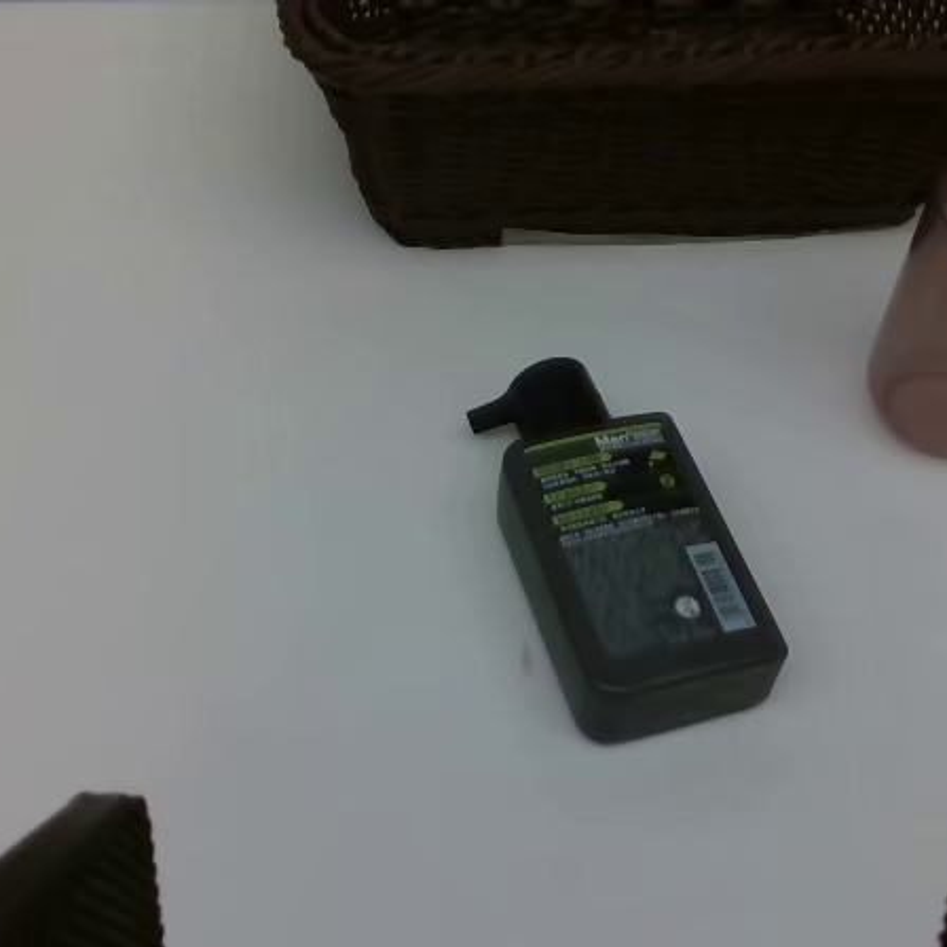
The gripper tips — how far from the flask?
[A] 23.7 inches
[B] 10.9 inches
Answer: [B] 10.9 inches
